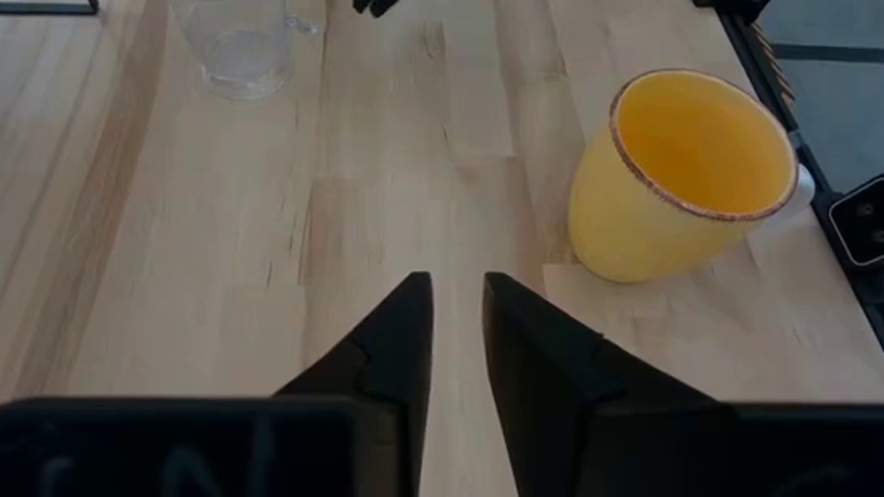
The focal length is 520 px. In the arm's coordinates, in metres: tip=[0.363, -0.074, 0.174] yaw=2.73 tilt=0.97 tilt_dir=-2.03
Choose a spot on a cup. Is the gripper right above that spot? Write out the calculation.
Cup: at (692, 173)
Where the gripper would land: (414, 463)
Gap right in the picture ~ 0.150 m
Gap up in the picture ~ 0.139 m
Picture right, in the arm's axes = (cos(yaw), sin(yaw)) = (cos(2.73), sin(2.73)) = (-0.916, 0.400)
Picture up, in the arm's axes = (-sin(yaw), cos(yaw)) = (-0.400, -0.916)
Move = gap right * picture right + gap up * picture up = 0.150 * (-0.916, 0.400) + 0.139 * (-0.400, -0.916) = (-0.193, -0.067) m
Goal = tip + move = (0.363, -0.074) + (-0.193, -0.067) = (0.170, -0.141) m
Length of the move = sqrt((-0.193)**2 + (-0.067)**2) = 0.204 m
Lined up (within 0.02 m)? 0.204 >= 0.02, so no
